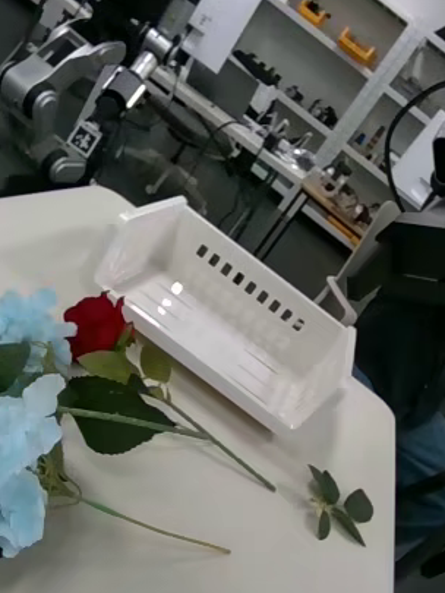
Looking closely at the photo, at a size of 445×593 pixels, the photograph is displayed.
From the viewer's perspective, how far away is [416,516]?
152.3 centimetres

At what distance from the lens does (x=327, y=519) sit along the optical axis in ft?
2.199

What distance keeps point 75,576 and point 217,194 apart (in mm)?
3953

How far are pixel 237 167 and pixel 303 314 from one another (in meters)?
3.499

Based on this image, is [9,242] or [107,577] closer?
[107,577]

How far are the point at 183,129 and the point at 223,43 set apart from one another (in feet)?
3.376

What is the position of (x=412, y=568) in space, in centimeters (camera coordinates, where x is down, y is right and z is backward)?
(61.9, 43.1, -122.6)

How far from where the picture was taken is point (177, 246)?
0.968m

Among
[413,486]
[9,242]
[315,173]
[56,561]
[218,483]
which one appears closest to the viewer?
[56,561]

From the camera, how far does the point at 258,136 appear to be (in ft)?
10.255

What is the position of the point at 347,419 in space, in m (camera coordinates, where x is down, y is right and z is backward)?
(0.208, 0.211, -0.946)

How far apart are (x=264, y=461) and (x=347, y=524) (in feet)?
0.432

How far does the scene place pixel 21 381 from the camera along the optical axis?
17.68 inches

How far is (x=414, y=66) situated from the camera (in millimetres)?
5335

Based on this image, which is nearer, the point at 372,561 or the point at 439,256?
the point at 439,256

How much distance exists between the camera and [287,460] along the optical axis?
73.6cm

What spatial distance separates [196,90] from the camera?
10.253 feet

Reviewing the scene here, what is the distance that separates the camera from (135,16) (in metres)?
2.137

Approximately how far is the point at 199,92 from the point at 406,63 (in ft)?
9.893

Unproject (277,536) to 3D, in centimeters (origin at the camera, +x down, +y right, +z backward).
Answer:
(26.2, 6.0, -59.9)

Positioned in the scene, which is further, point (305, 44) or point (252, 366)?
point (305, 44)

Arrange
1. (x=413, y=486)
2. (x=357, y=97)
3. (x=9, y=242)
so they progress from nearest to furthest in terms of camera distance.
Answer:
1. (x=9, y=242)
2. (x=413, y=486)
3. (x=357, y=97)

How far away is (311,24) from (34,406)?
574.4 centimetres
